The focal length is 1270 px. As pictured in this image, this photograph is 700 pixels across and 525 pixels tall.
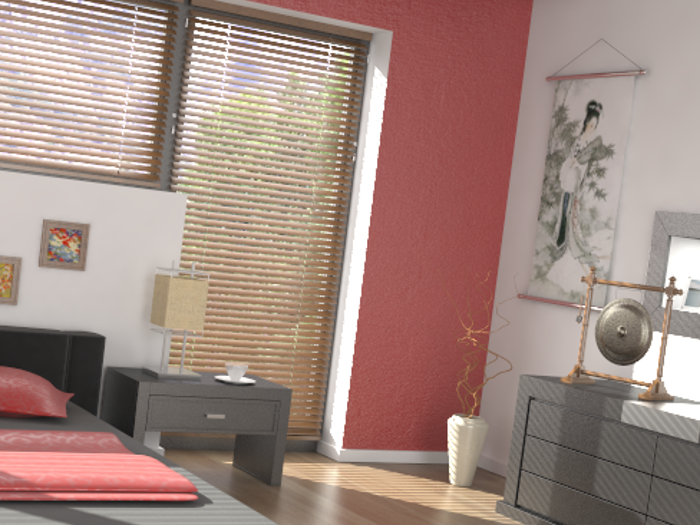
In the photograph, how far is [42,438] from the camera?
159 inches

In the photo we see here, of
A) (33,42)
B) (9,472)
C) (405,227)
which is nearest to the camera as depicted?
(9,472)

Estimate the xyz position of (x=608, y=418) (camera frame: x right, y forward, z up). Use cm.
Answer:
(100, 495, -60)

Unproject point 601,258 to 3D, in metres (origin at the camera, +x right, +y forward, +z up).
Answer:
(1.15, 5.89, 0.01)

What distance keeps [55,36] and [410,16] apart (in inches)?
68.1

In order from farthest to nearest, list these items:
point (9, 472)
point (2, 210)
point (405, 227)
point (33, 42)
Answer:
point (405, 227) → point (33, 42) → point (2, 210) → point (9, 472)

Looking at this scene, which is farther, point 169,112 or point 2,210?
point 169,112

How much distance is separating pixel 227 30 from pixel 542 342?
83.7 inches

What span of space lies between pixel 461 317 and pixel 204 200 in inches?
58.4

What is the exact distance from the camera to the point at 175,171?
19.3 ft

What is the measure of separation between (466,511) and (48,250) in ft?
6.86

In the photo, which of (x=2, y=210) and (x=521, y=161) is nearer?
(x=2, y=210)

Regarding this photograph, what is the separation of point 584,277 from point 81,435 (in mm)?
2321

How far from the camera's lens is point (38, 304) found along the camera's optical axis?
17.4ft

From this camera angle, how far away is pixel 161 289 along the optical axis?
17.5 feet

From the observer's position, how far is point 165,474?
12.0 feet

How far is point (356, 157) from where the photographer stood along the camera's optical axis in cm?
636

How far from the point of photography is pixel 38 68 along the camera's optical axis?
557 cm

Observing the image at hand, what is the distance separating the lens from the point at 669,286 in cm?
511

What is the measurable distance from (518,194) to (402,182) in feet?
2.12

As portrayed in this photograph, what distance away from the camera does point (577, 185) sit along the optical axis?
6090 mm

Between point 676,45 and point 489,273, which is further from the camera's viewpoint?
point 489,273

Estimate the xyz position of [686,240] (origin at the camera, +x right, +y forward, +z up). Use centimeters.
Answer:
(146, 559, 9)
